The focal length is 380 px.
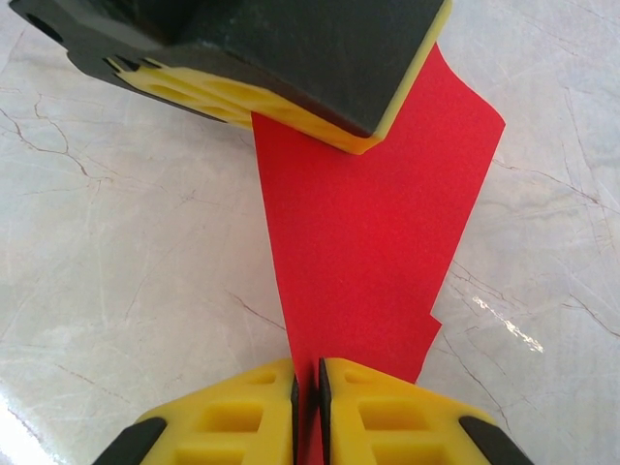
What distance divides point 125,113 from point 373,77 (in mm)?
112

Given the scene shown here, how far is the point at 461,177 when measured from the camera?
14.7 centimetres

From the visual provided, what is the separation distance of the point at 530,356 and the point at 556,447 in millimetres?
27

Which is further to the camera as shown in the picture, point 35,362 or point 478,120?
point 478,120

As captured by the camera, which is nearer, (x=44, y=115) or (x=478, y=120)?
(x=44, y=115)

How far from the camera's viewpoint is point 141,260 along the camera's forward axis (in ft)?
0.401

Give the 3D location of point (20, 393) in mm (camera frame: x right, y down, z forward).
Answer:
(-79, 44, 105)

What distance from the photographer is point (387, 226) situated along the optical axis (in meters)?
0.132

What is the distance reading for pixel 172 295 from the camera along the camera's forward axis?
0.119m

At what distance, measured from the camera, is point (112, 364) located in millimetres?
110

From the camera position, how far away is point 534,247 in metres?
0.141

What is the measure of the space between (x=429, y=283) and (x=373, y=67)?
8.6 centimetres

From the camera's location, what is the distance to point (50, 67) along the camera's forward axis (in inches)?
5.70

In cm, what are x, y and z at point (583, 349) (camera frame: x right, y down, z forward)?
(9.5, 4.0, 12.9)

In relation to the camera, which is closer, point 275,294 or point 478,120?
point 275,294

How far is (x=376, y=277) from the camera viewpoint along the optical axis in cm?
12.5

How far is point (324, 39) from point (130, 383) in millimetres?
104

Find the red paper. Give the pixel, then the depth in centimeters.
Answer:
(368, 243), 12.8 centimeters
